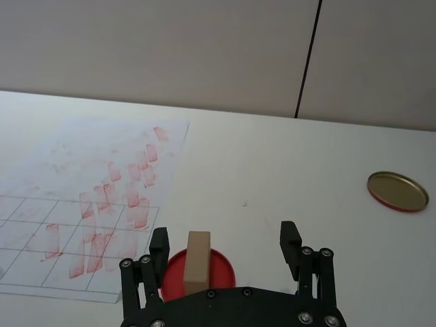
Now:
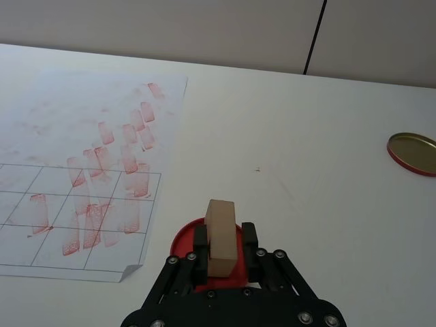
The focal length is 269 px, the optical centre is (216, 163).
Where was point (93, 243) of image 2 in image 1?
[96, 268]
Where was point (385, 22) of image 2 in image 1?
[363, 74]
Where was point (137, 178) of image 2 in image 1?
[138, 212]
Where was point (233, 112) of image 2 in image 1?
[227, 152]
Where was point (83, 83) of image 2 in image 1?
[98, 127]
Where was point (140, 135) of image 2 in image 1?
[144, 173]
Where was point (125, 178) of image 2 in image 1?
[128, 211]
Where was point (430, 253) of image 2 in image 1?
[400, 284]
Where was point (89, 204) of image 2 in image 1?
[95, 234]
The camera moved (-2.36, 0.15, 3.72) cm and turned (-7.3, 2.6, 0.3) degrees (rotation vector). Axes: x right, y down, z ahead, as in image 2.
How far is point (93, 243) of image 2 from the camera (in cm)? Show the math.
In image 1: (96, 268)
Lens distortion: small
Without the rotation = (96, 268) rotated by (7.3, -2.6, -0.3) degrees = (87, 233)
Disparity in y = 233 - 243 = -10 px
Pixels from centre = 233 - 163 = 70 px
Depth = (focal length × move down - pixels from centre × move ahead) / disparity = (269 × 0.15 - 70 × 3.72) / (-10) = (40.35 - 260.4) / (-10) = -220.05 / (-10) = 22.0 cm
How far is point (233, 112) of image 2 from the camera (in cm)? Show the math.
In image 1: (227, 152)
Lens distortion: small
Without the rotation = (227, 152) rotated by (7.3, -2.6, -0.3) degrees = (215, 117)
Disparity in x = 215 - 233 = -18 px
Pixels from centre = 215 - 216 = -1 px
Depth = (focal length × move right - pixels from centre × move ahead) / disparity = (269 × (-2.36) - (-1) × 3.72) / (-18) = (-634.84 - (-3.72)) / (-18) = -631.12 / (-18) = 35.1 cm
